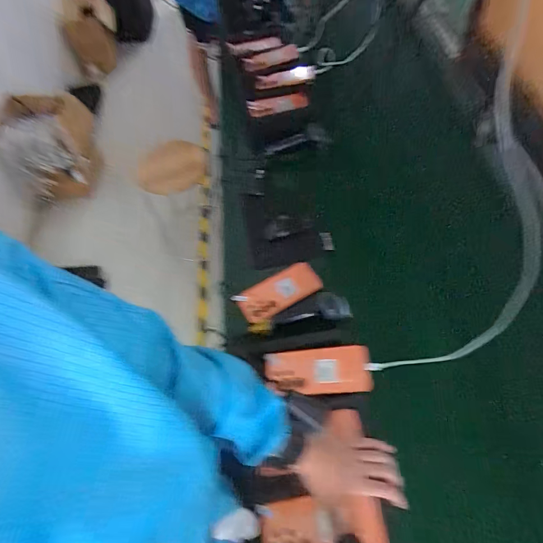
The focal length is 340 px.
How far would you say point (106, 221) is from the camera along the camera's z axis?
1.790 meters

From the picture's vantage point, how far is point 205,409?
36.2 centimetres

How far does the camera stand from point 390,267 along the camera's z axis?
0.791m

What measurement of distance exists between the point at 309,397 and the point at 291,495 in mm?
145

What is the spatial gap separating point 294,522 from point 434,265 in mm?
570

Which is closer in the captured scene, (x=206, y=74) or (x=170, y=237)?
(x=170, y=237)

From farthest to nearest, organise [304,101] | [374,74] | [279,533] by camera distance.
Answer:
[304,101]
[374,74]
[279,533]

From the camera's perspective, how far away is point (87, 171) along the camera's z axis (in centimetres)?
175.2

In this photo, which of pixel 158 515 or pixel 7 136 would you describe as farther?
pixel 7 136

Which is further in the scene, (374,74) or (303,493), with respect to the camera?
(374,74)

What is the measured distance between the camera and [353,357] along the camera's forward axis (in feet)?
1.887

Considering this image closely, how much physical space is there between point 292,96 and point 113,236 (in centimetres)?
120.8

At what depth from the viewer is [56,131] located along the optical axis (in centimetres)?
169.6

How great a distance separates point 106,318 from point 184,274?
145.7 centimetres

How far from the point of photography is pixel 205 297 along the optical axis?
5.543 feet

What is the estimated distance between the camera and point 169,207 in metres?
1.770

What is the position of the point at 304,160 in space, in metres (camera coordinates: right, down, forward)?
(0.086, -0.283, 0.896)

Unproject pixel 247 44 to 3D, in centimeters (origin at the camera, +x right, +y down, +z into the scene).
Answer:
(-8.0, -76.7, 120.6)

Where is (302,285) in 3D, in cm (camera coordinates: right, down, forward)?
(6.7, 3.1, 73.6)

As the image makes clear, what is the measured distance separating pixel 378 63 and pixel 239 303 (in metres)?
0.598

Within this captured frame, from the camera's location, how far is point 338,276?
824mm

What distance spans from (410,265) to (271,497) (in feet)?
1.805

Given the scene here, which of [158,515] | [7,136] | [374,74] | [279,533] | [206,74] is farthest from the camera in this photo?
[206,74]
